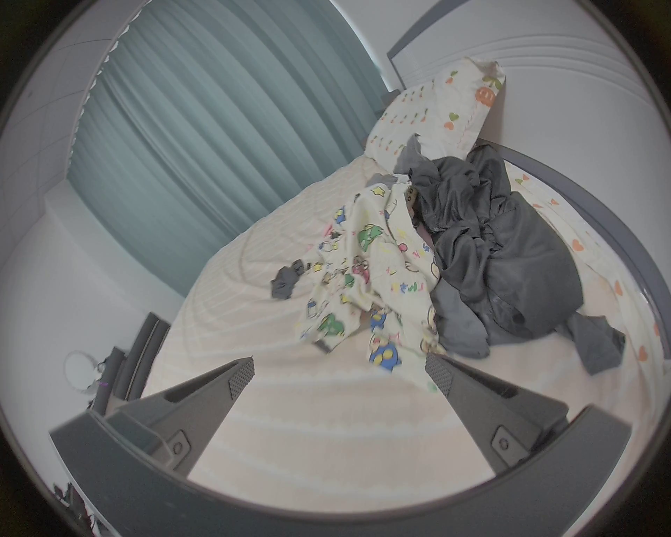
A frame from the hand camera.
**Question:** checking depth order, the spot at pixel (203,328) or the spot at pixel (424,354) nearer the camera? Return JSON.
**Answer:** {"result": "spot at pixel (424,354)"}

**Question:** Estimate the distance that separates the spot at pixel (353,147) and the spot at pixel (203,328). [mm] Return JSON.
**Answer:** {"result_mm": 1482}

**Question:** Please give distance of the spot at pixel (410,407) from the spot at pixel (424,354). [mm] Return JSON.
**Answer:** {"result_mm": 68}

